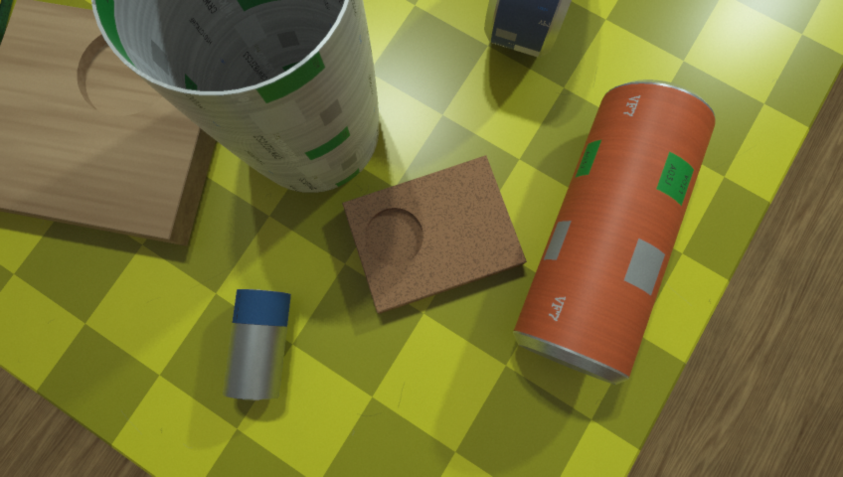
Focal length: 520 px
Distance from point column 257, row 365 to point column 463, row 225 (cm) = 11.9
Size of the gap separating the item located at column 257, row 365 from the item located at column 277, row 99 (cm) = 5.3
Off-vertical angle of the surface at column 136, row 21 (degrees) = 1
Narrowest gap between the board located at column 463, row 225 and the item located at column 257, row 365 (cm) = 3.8
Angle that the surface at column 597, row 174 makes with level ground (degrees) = 47
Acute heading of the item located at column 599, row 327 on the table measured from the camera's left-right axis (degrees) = 67
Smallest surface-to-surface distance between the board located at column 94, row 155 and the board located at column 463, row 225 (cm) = 7.9
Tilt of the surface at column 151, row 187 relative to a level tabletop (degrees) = 0
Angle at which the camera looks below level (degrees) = 80
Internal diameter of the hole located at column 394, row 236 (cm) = 3.0
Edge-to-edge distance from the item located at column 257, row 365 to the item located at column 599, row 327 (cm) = 10.9
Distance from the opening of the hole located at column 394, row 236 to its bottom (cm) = 0.4
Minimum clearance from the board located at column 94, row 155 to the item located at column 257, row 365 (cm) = 4.2
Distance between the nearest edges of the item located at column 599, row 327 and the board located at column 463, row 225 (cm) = 0.7
